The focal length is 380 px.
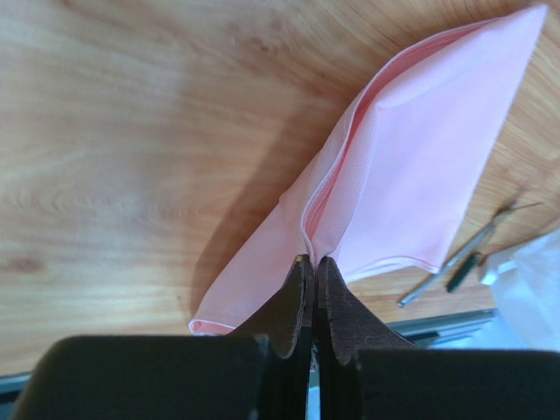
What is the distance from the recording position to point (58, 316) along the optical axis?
0.252m

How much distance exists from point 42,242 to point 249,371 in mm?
211

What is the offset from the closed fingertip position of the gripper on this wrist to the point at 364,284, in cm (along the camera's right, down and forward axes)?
(7.5, 5.8, 24.4)

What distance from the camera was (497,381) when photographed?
0.095 ft

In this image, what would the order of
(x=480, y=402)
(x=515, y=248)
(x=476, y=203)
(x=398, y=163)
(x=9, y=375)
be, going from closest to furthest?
(x=480, y=402)
(x=398, y=163)
(x=9, y=375)
(x=476, y=203)
(x=515, y=248)

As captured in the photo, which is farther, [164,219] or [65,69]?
[164,219]

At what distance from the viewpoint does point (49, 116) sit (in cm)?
16.2

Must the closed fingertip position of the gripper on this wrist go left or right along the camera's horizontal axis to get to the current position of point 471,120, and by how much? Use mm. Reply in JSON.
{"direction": "right", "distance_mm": 116}

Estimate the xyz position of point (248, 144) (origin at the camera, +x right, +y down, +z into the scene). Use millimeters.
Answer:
(-16, -35, 208)

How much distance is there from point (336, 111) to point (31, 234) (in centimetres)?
17.0

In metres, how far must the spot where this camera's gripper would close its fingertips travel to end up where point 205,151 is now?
0.090

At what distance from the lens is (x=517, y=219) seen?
0.428 m

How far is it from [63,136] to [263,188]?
106mm

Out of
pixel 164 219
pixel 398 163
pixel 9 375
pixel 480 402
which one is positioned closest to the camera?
pixel 480 402

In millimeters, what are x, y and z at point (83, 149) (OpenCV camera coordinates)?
(-86, -27, 177)

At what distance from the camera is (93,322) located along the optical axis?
26.9 cm

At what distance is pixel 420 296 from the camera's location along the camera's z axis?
490mm

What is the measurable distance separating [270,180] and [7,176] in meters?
0.126

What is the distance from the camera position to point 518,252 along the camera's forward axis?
462 mm

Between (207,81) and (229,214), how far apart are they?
0.090 m

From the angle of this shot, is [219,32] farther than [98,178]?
No

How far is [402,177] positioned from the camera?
0.848 feet

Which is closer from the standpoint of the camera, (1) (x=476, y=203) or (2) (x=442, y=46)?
(2) (x=442, y=46)

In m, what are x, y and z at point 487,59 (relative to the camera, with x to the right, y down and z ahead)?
(0.125, -0.090, 0.215)

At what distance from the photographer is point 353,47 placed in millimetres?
187

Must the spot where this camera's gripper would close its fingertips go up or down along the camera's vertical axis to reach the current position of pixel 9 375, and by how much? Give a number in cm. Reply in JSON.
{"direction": "down", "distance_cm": 9.6}

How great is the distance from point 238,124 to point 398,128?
0.099 meters
